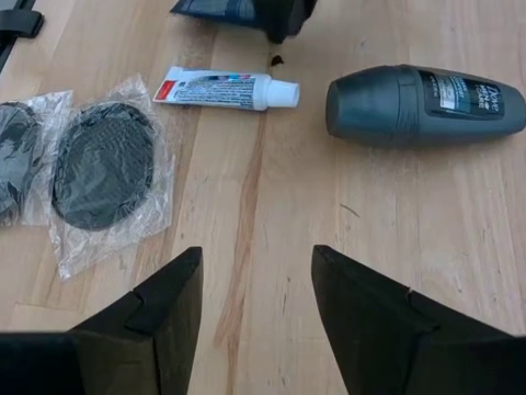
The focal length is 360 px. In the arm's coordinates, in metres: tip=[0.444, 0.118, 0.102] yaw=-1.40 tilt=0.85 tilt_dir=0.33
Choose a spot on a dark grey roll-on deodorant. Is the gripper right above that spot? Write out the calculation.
Dark grey roll-on deodorant: pixel (425, 103)
Where the gripper would land: (275, 313)
Error right in the picture ≈ 0.088 m
Error up in the picture ≈ 0.098 m
Picture right, in the arm's axes = (cos(yaw), sin(yaw)) = (cos(-1.40), sin(-1.40)) = (0.170, -0.985)
Picture up, in the arm's axes = (-sin(yaw), cos(yaw)) = (0.985, 0.170)
Move = error right × picture right + error up × picture up = 0.088 × (0.170, -0.985) + 0.098 × (0.985, 0.170) = (0.111, -0.070) m
Goal = tip + move = (0.444, 0.118) + (0.111, -0.070) = (0.555, 0.048) m
Distance to move = √(0.111² + (-0.070)²) = 0.131 m
Lined up (within 0.02 m)? 0.131 ≥ 0.02, so no
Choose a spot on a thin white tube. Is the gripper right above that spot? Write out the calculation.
Thin white tube: pixel (225, 89)
Where the gripper would land: (275, 313)
Error right in the picture ≈ -0.023 m
Error up in the picture ≈ 0.142 m
Picture right, in the arm's axes = (cos(yaw), sin(yaw)) = (cos(-1.40), sin(-1.40)) = (0.170, -0.985)
Picture up, in the arm's axes = (-sin(yaw), cos(yaw)) = (0.985, 0.170)
Move = error right × picture right + error up × picture up = -0.023 × (0.170, -0.985) + 0.142 × (0.985, 0.170) = (0.136, 0.047) m
Goal = tip + move = (0.444, 0.118) + (0.136, 0.047) = (0.580, 0.165) m
Distance to move = √(0.136² + 0.047²) = 0.144 m
Lined up (within 0.02 m)? 0.144 ≥ 0.02, so no
